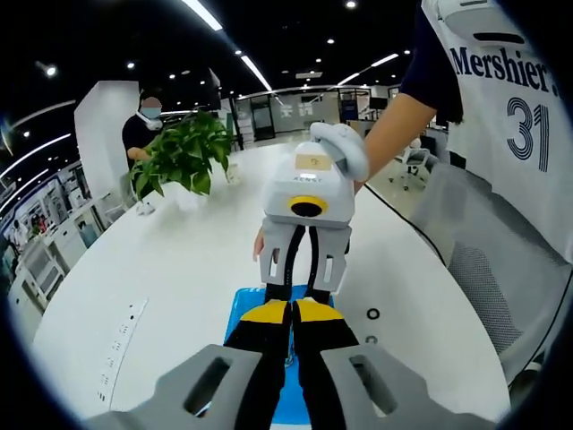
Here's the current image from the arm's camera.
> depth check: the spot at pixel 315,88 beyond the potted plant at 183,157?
Yes.
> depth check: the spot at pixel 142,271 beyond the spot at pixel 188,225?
No.
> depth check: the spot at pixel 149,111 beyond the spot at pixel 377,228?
Yes.
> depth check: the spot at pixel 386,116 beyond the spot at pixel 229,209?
No.
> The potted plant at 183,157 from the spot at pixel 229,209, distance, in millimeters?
Approximately 218 mm.
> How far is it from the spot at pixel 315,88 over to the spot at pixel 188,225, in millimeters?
Approximately 5905 mm.
